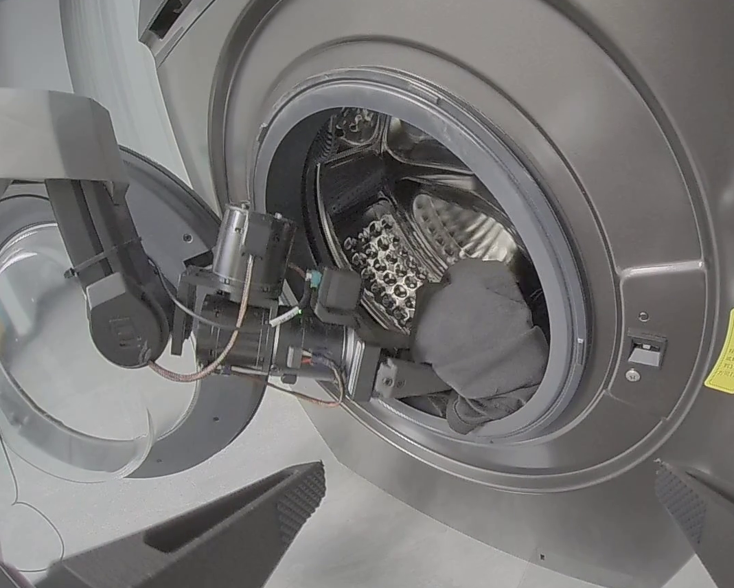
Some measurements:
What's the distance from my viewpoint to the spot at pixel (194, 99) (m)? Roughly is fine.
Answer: About 0.33 metres
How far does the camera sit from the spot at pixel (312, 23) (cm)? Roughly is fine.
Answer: About 20 centimetres
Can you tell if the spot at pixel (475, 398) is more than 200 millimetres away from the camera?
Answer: Yes
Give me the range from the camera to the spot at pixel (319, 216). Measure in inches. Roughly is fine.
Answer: About 17 inches
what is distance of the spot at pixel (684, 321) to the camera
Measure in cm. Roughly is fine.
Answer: About 12 centimetres
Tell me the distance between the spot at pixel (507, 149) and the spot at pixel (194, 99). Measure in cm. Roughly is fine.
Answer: About 33 centimetres
